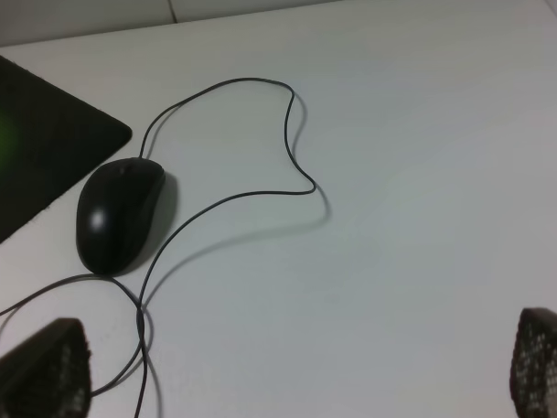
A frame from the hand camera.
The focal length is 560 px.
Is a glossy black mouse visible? yep
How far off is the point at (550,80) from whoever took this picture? around 55.9 centimetres
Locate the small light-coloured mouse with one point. small light-coloured mouse not visible
